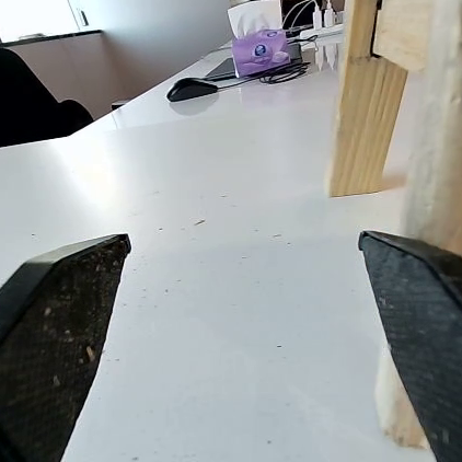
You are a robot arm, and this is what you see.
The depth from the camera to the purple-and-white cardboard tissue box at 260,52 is 689 mm.
